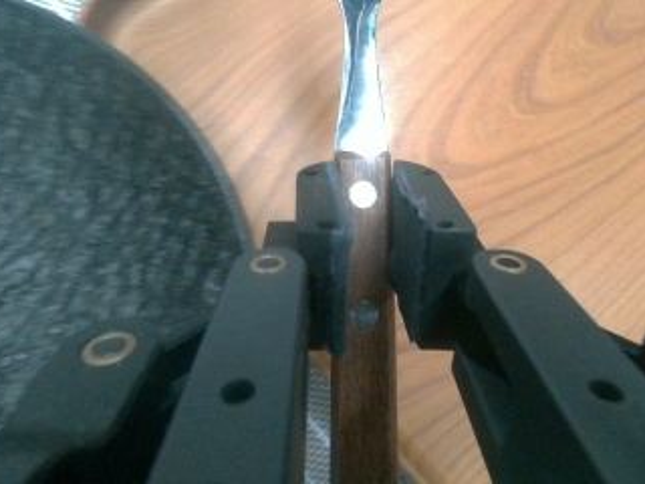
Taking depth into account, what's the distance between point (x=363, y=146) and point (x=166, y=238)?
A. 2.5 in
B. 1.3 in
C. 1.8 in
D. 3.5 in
A. 2.5 in
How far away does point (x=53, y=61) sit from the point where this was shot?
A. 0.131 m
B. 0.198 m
A. 0.131 m
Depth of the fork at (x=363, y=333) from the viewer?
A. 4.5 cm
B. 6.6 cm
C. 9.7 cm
C. 9.7 cm
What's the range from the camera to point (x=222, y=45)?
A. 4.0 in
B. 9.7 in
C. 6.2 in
C. 6.2 in
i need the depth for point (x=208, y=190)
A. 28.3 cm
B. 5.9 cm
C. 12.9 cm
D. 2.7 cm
C. 12.9 cm
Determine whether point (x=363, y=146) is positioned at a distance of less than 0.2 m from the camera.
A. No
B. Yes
B. Yes
